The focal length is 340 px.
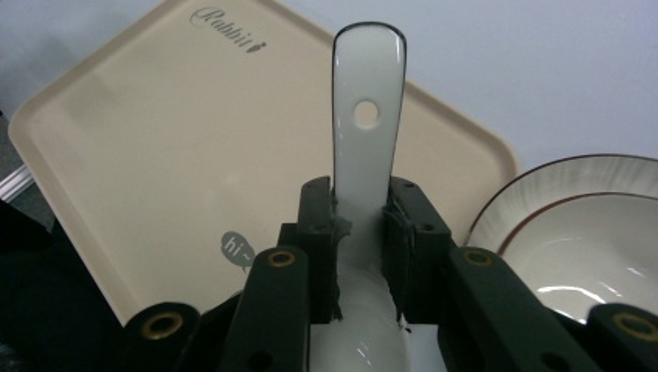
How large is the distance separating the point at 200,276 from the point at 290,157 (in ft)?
0.355

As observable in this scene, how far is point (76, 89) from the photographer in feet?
1.087

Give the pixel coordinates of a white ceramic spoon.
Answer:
(368, 117)

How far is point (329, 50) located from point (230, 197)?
0.512 feet

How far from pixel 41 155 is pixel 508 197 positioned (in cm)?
38.1

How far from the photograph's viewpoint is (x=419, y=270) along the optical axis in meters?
0.076

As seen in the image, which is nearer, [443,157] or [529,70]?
[443,157]

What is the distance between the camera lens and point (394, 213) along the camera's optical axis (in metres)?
0.089

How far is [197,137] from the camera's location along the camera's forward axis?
285 millimetres

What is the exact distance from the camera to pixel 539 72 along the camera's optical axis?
10.44 inches

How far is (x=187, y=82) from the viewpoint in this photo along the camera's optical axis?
31.3 centimetres

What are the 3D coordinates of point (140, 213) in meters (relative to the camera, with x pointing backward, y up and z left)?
(-0.263, -0.022, 0.147)

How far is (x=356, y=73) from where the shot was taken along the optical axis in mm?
82

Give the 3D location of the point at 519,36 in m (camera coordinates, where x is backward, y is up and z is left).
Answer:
(-0.282, 0.126, -0.160)

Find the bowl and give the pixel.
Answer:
(598, 248)

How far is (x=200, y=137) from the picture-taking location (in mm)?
285

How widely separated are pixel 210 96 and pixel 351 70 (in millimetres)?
252

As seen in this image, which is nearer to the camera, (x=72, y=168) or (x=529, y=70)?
(x=529, y=70)
